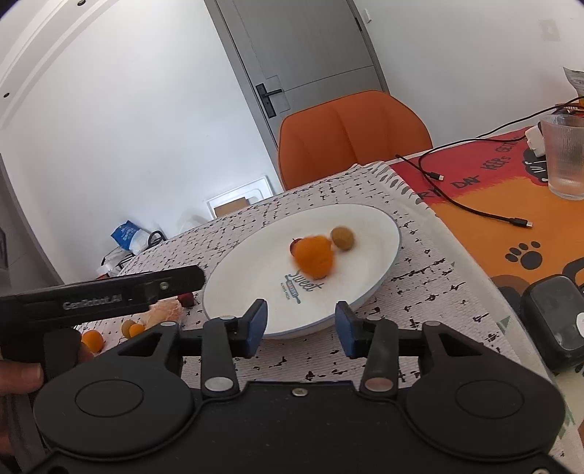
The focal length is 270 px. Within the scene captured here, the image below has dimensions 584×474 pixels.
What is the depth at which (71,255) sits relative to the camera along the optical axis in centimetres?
198.8

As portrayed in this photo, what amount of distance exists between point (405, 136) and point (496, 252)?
0.63 metres

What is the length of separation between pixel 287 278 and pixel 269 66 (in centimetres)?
161.3

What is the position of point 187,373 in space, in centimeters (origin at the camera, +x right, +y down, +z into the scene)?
(-10.8, 12.7, 22.4)

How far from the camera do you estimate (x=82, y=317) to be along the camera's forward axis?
11.1 centimetres

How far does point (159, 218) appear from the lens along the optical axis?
1897 mm

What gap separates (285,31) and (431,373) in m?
1.85

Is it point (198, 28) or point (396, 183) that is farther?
point (198, 28)

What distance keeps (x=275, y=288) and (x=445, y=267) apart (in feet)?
0.57

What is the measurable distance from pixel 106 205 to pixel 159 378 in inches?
92.84

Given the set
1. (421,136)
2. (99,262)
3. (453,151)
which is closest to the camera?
(453,151)

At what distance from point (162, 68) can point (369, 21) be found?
1.36m

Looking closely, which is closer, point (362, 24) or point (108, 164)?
point (362, 24)

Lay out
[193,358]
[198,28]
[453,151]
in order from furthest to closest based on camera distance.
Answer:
[198,28] > [453,151] > [193,358]

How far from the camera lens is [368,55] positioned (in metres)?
1.41

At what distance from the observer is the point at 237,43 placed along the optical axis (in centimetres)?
135.4

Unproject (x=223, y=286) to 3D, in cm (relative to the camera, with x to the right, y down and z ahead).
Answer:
(-8.3, 5.0, 28.7)

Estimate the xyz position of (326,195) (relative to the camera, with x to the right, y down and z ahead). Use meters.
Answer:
(0.046, -0.080, 0.474)

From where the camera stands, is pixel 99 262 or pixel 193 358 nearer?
pixel 193 358

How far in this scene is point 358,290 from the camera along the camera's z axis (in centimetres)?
23.5

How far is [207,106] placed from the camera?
1.55 m

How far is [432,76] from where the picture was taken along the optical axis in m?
0.94

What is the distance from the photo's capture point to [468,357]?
60 millimetres
